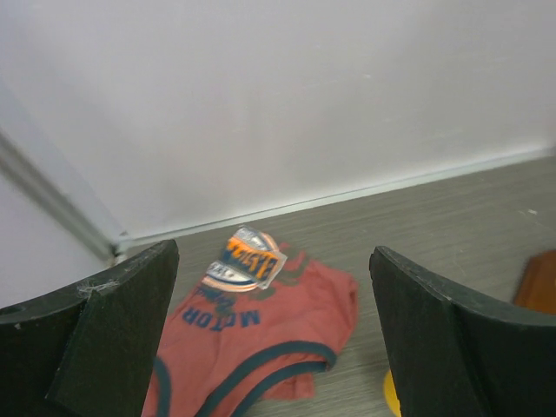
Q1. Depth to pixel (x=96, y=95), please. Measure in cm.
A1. 41.0 centimetres

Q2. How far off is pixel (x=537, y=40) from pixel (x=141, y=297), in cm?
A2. 59.8 centimetres

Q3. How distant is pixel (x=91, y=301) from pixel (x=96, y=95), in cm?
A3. 40.6 centimetres

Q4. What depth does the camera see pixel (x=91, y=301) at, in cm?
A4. 8.1 centimetres

